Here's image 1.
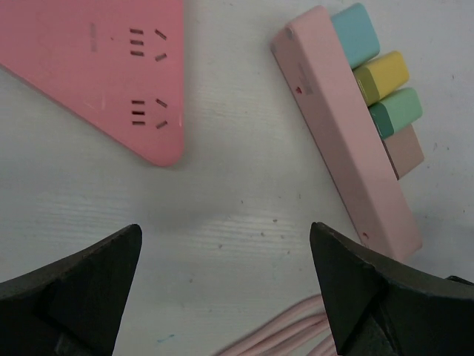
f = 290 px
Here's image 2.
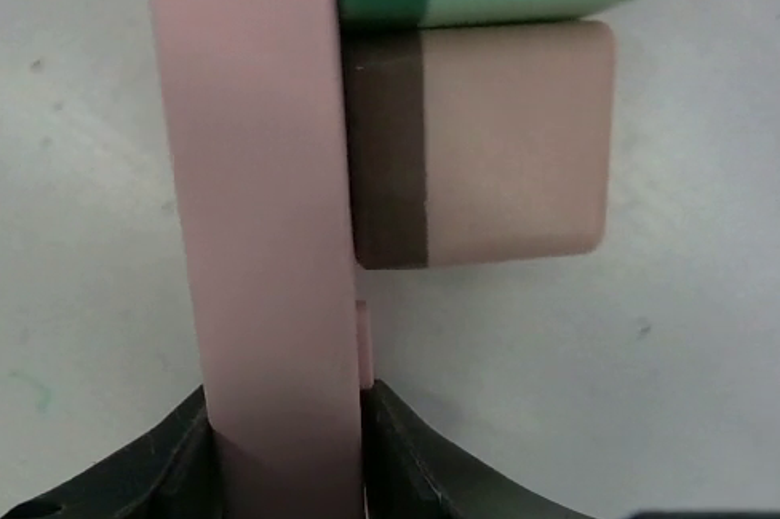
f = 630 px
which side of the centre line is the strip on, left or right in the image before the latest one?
right
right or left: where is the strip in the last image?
left
